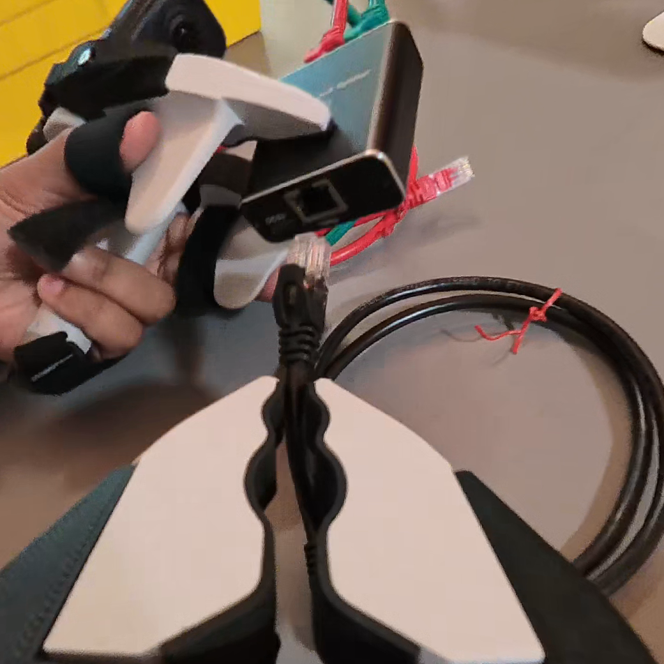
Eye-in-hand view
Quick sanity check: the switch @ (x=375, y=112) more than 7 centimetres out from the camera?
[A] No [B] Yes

B

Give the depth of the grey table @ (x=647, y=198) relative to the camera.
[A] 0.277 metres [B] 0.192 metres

A

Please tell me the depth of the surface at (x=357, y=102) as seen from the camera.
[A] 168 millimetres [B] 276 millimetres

A

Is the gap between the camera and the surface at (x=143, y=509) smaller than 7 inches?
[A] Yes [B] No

A

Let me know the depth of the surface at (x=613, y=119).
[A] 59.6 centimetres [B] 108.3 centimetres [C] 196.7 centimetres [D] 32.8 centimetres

D

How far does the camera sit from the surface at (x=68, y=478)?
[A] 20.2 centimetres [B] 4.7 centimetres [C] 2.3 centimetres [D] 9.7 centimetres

A

